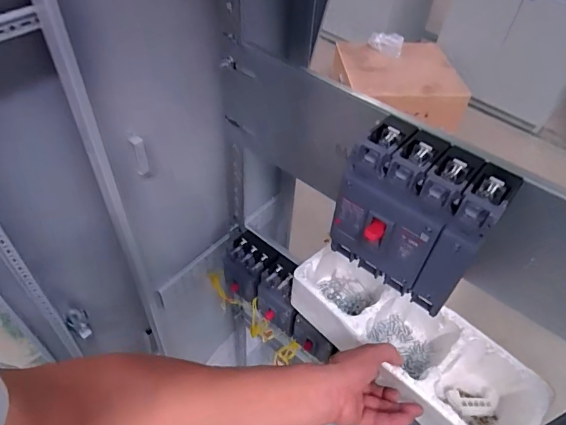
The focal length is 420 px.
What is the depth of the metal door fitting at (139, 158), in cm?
55.0
